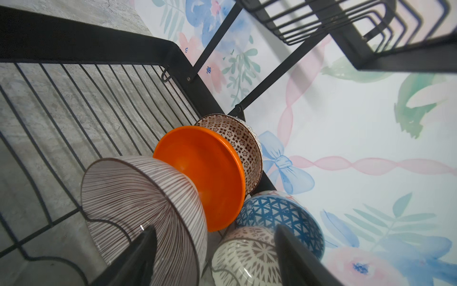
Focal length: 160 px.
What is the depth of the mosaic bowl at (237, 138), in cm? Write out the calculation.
Real size ≈ 9.5 cm
Opposite edges: (213, 114), (260, 177)
Size in the image = √((260 - 213)² + (177 - 114)²) = 79 px
Depth = focal length · real size / size in the image = 160 · 9.5 / 79 = 19.2 cm
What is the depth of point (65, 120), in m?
0.179
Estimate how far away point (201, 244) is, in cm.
9.8
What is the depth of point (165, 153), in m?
0.184
